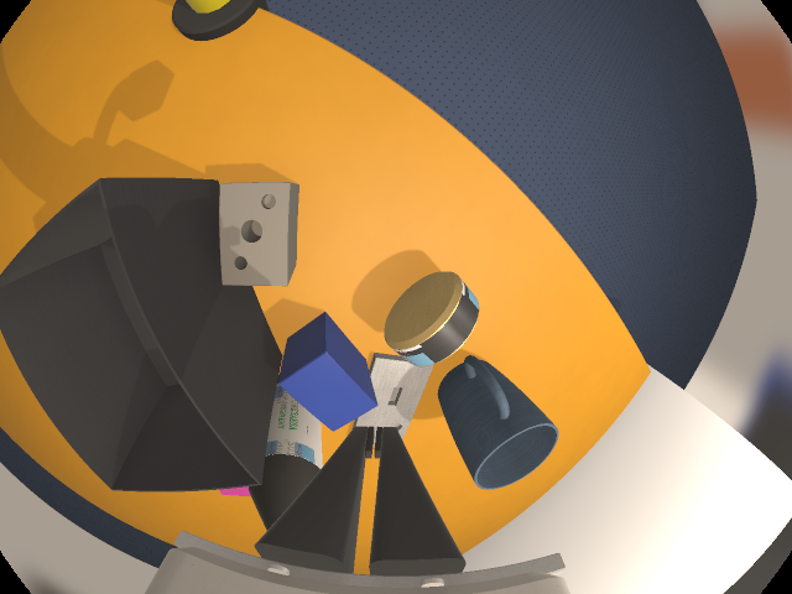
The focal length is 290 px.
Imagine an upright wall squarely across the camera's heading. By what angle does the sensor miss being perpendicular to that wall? Approximately 24°
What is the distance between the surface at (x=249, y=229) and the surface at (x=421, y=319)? Approximately 6 inches
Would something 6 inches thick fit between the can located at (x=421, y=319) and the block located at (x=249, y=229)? No
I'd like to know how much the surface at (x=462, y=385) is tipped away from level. Approximately 85°
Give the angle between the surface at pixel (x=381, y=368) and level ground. Approximately 0°
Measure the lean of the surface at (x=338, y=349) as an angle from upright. Approximately 0°
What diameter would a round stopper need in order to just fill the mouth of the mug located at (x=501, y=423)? Approximately 4 inches
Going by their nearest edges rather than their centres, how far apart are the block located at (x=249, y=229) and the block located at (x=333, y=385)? Approximately 2 inches
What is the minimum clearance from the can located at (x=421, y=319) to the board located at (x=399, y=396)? Approximately 1 inch
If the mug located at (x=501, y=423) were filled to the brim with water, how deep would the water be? Approximately 5 inches
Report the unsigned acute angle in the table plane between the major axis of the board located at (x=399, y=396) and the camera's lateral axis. Approximately 74°
